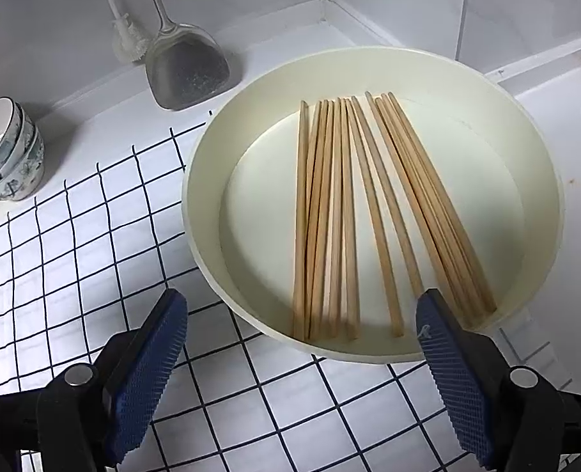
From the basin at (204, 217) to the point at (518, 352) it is 270 millimetres.
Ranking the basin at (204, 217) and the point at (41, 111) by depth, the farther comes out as the point at (41, 111).
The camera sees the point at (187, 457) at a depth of 261 millimetres.
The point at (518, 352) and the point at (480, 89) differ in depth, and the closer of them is the point at (518, 352).
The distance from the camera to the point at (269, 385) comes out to 284 millimetres.
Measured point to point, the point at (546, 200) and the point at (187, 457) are 337 millimetres apart.
